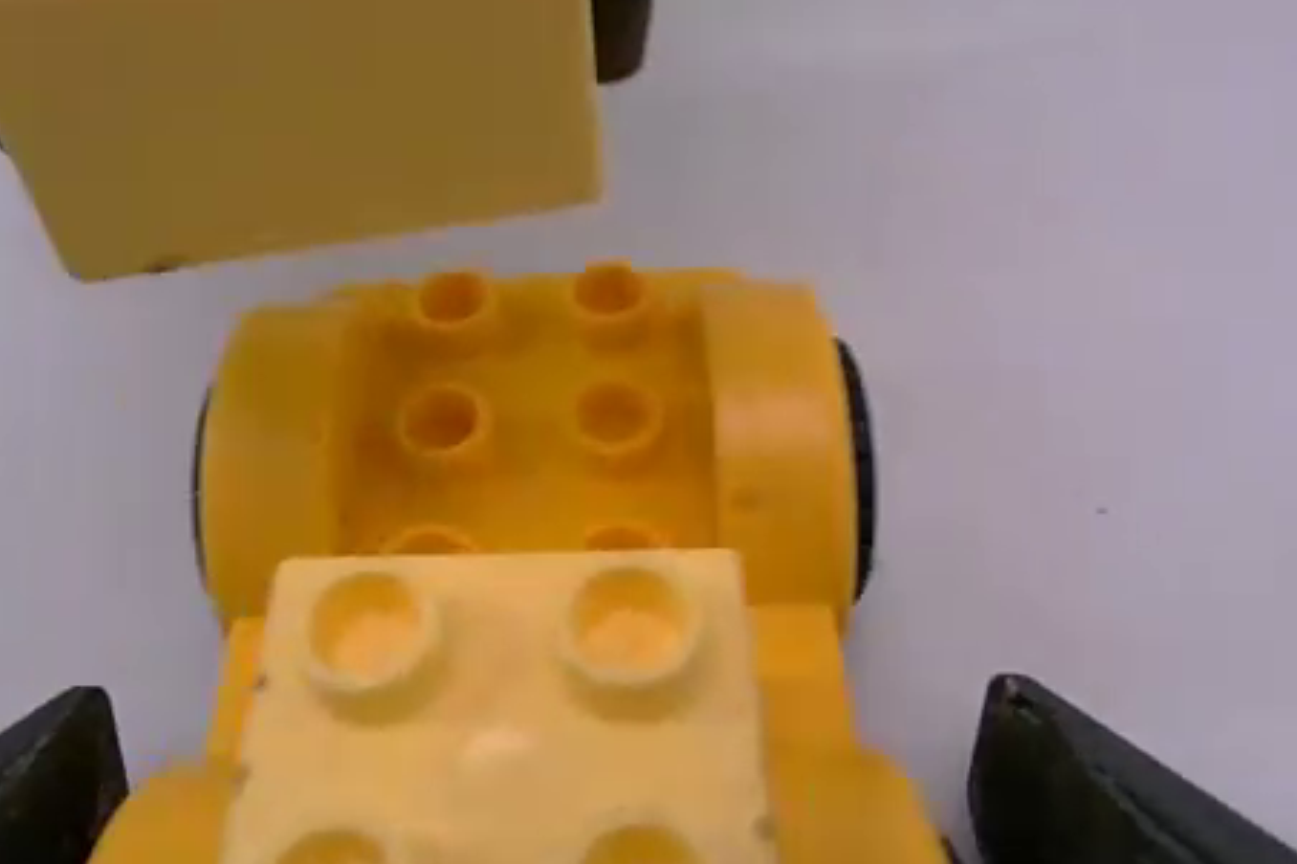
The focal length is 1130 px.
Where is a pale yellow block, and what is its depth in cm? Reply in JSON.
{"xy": [503, 799], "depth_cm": 6.3}
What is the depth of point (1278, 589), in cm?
11.3
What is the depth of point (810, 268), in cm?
15.0
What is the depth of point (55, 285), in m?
0.159
